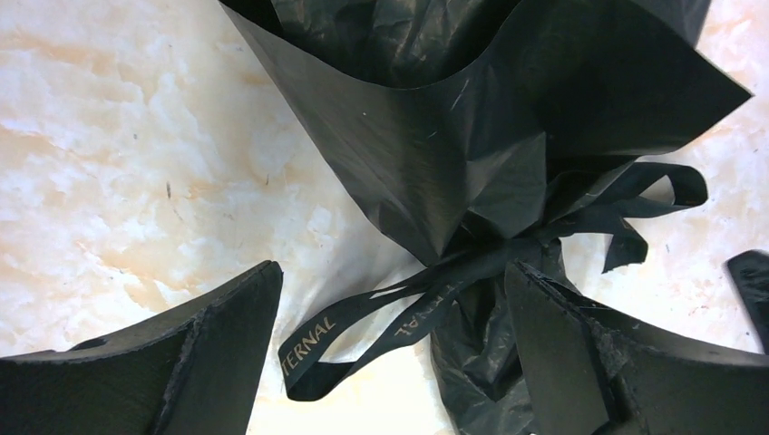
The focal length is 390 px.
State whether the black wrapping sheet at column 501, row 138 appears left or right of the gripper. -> Right for the black wrapping sheet at column 501, row 138.
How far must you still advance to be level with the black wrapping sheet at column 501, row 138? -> 4.4 centimetres.
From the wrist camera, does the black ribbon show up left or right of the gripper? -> I'm going with left.
